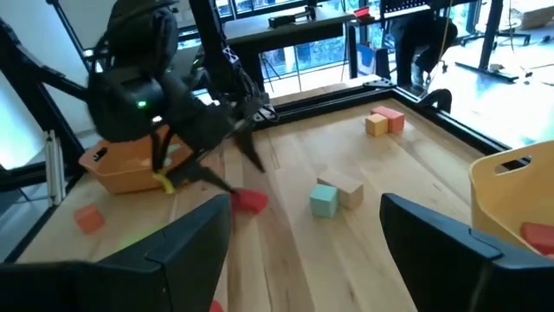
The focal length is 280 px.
Distance between end-effector fingertips and the teal cube?
a) 149 mm
b) 264 mm
c) 85 mm
b

